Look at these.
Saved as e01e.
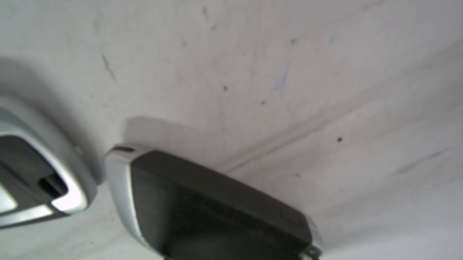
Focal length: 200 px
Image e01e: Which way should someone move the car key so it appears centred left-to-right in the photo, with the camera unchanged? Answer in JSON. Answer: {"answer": "right"}
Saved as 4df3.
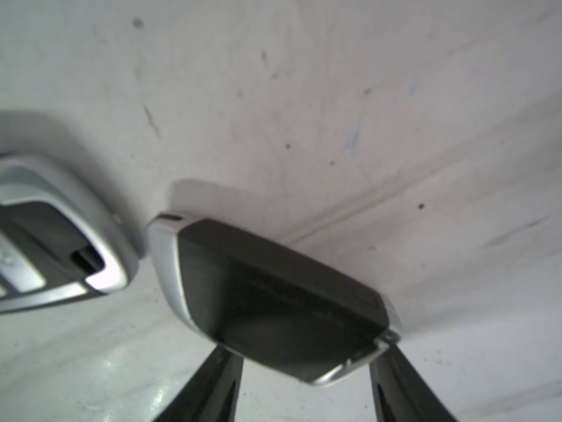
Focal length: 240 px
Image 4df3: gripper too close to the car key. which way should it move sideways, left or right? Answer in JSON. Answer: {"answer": "right"}
